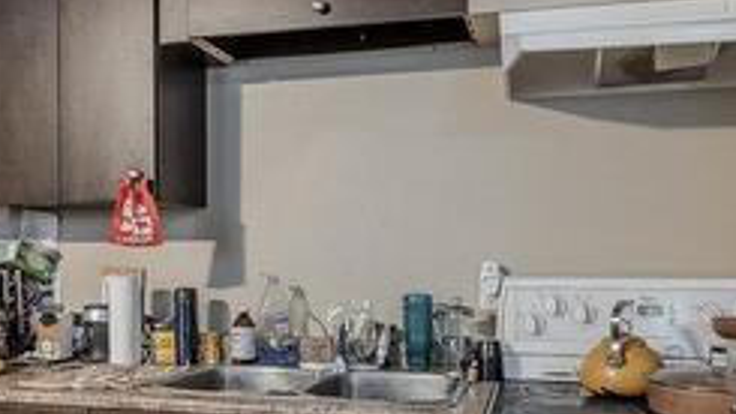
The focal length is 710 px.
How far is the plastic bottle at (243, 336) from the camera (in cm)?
203.3
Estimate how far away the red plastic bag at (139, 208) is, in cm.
189.6
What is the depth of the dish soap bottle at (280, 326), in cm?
211.3
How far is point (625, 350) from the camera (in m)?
1.583
